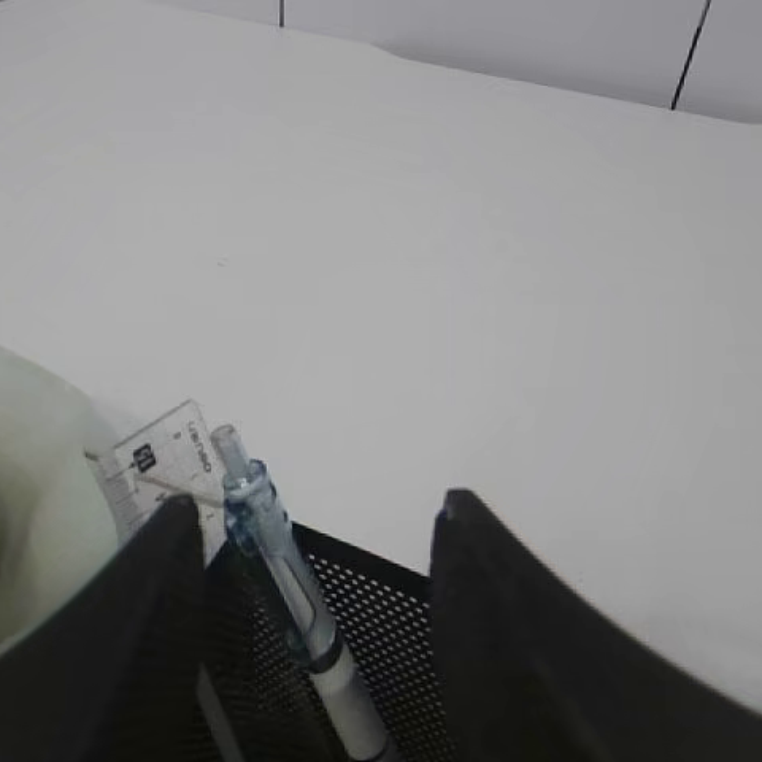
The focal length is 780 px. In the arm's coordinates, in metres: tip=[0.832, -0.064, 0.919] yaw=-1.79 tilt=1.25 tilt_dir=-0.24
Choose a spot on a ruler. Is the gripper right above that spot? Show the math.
Ruler: at (165, 459)
Where the gripper would land: below the image
Offset right in the image ≈ -0.029 m
Offset up in the image ≈ 0.035 m
Image right, in the arm's axes = (cos(yaw), sin(yaw)) = (cos(-1.79), sin(-1.79)) = (-0.217, -0.976)
Image up, in the arm's axes = (-sin(yaw), cos(yaw)) = (0.976, -0.217)
Move = offset right × image right + offset up × image up = -0.029 × (-0.217, -0.976) + 0.035 × (0.976, -0.217) = (0.040, 0.021) m
Goal = tip + move = (0.832, -0.064) + (0.040, 0.021) = (0.872, -0.043) m
Length of the move = √(0.040² + 0.021²) = 0.045 m
Lined up (within 0.02 m)? 0.045 ≥ 0.02, so no
